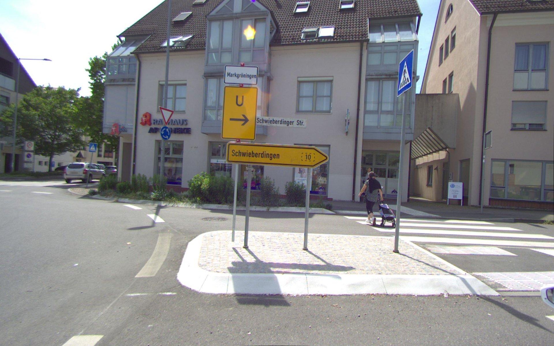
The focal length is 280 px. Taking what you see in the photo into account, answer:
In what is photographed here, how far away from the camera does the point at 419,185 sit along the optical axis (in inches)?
925

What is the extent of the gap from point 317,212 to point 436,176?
13190 mm

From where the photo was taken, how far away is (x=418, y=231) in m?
7.13

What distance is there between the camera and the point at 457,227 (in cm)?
781

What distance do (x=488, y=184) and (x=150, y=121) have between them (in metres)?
18.3

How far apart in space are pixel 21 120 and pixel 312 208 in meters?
30.9

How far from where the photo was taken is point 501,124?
1391 cm

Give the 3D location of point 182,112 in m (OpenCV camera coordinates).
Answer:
(-5.44, -3.39, 15.92)

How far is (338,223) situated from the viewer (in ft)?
26.5

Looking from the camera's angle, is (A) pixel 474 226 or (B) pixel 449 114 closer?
(A) pixel 474 226

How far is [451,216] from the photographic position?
9.84 meters

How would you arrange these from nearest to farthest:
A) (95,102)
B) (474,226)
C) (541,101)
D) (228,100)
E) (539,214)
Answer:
(228,100), (474,226), (539,214), (541,101), (95,102)

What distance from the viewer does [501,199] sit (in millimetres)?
13966

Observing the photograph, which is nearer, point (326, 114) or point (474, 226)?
point (474, 226)

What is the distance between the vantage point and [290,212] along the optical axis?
386 inches

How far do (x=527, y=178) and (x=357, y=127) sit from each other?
28.0 feet

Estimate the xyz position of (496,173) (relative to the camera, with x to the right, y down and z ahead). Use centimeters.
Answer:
(1072, -8, 1399)

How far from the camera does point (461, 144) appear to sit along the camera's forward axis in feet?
50.4

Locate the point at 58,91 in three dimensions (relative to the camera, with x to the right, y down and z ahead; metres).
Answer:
(-22.83, -8.34, 29.35)

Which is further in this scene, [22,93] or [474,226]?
[22,93]

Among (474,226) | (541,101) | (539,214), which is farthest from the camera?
(541,101)

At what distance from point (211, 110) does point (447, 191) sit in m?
13.0

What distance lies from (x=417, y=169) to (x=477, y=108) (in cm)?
1080
